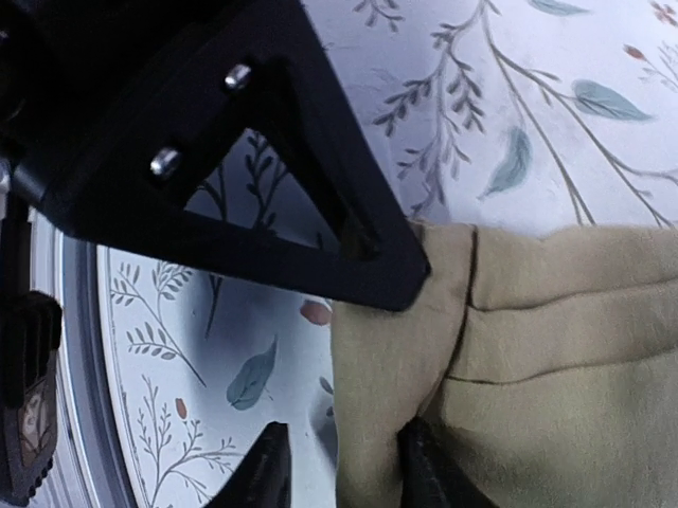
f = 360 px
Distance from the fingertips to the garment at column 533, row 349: 0.06 metres.
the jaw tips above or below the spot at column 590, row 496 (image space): Above.
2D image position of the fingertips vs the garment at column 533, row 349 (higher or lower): Lower.
